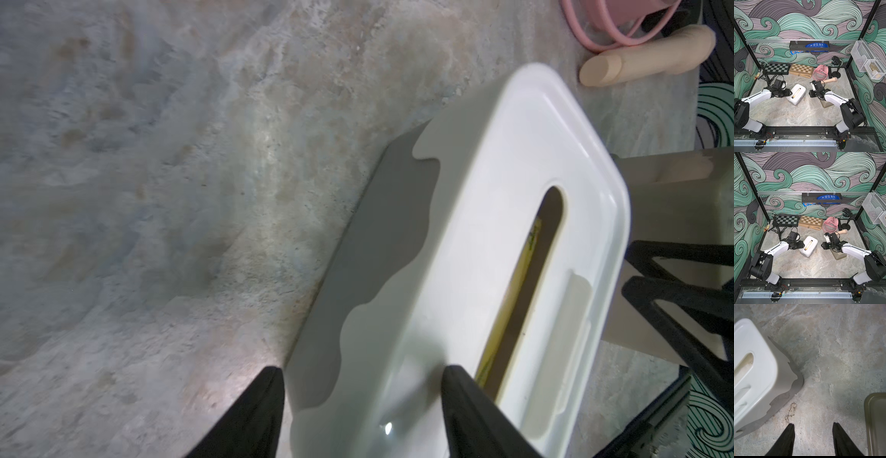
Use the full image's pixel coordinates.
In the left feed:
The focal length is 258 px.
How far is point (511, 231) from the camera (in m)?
0.11
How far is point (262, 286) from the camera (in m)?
0.14
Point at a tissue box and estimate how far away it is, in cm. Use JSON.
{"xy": [496, 166], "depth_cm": 10.3}
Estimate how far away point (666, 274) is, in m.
0.20
